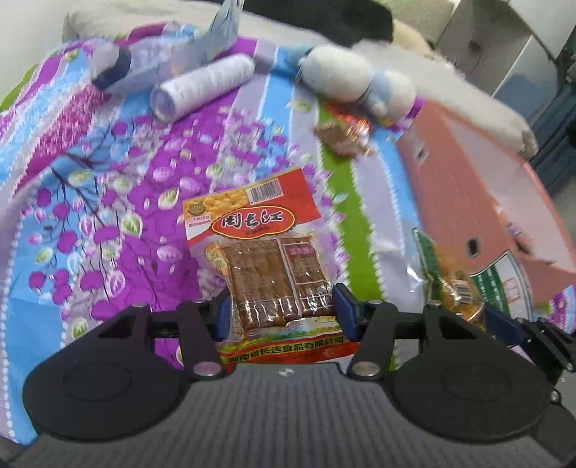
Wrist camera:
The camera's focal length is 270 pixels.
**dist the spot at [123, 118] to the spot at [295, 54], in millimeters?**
340 mm

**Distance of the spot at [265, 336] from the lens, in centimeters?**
13.1 cm

